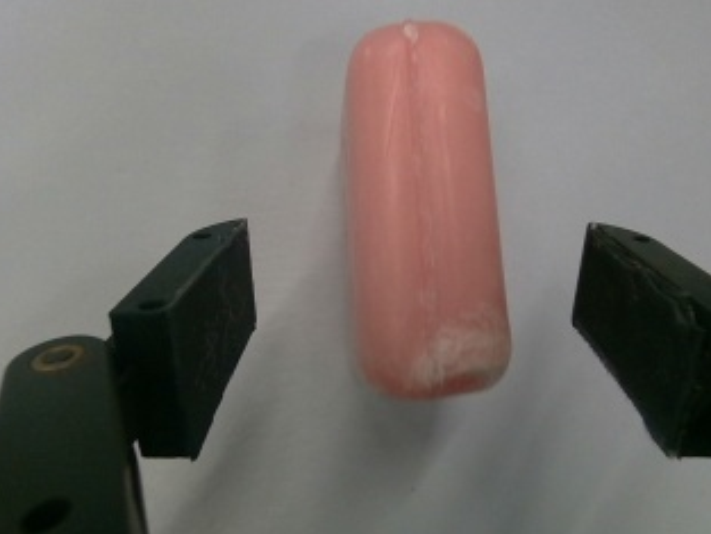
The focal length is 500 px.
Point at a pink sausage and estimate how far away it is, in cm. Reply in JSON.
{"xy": [421, 207], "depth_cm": 9.7}
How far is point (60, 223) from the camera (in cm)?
13.9
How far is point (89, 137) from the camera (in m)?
0.144
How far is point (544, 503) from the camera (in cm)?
14.1
